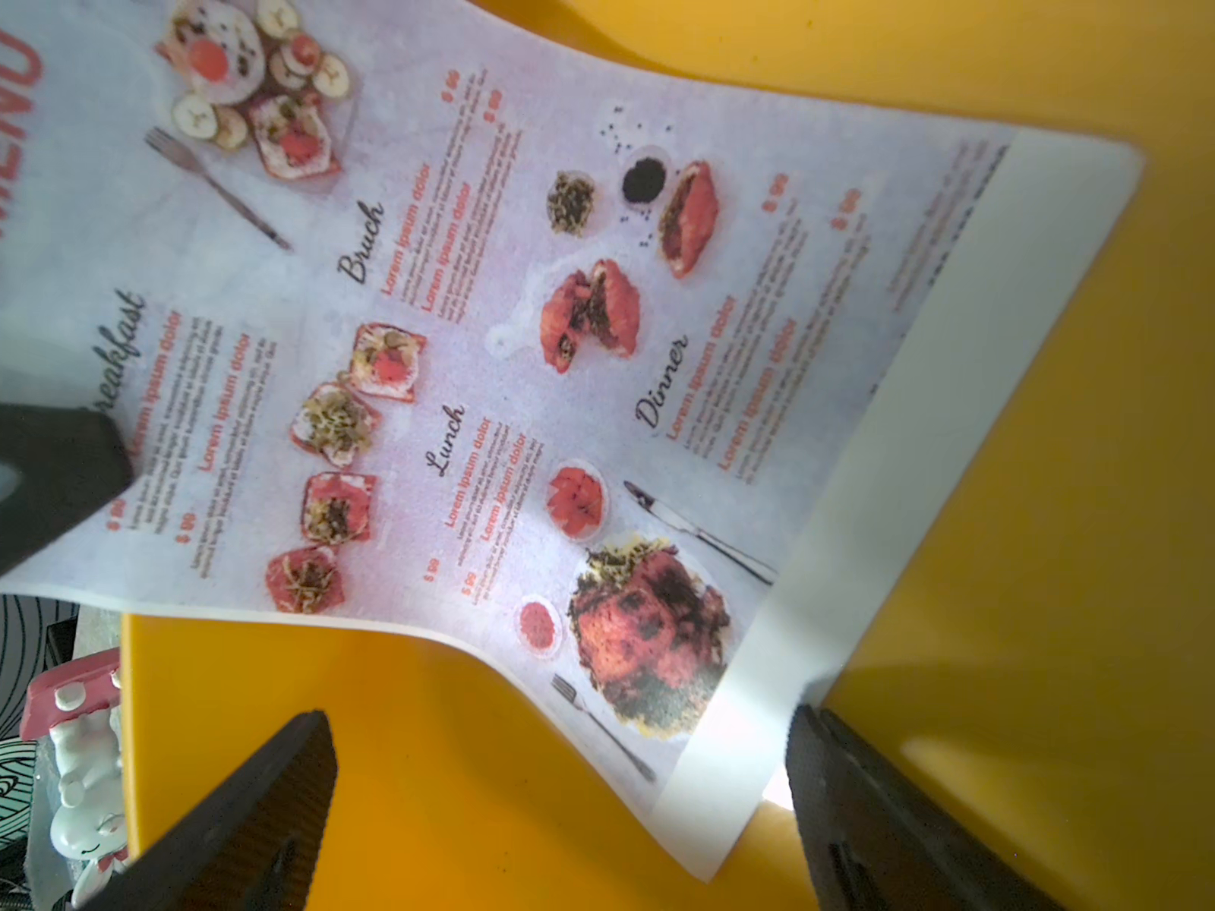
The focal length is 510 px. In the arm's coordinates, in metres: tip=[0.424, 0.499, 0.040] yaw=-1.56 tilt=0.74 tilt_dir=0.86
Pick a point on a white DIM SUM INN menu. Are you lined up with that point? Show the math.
White DIM SUM INN menu: pixel (549, 349)
Where the gripper would land if lowered vertically: (623, 686)
Error right in the image ≈ -0.016 m
Error up in the image ≈ 0.073 m
Image right, in the arm's axes = (cos(yaw), sin(yaw)) = (cos(-1.56), sin(-1.56)) = (0.011, -1.000)
Image up, in the arm's axes = (-sin(yaw), cos(yaw)) = (1.000, 0.011)
Move = error right · image right + error up · image up = -0.016 · (0.011, -1.000) + 0.073 · (1.000, 0.011) = (0.073, 0.017) m
Goal = tip + move = (0.424, 0.499) + (0.073, 0.017) = (0.497, 0.516) m
Distance to move = √(0.073² + 0.017²) = 0.075 m
Lined up (within 0.02 m)? 0.075 ≥ 0.02, so no
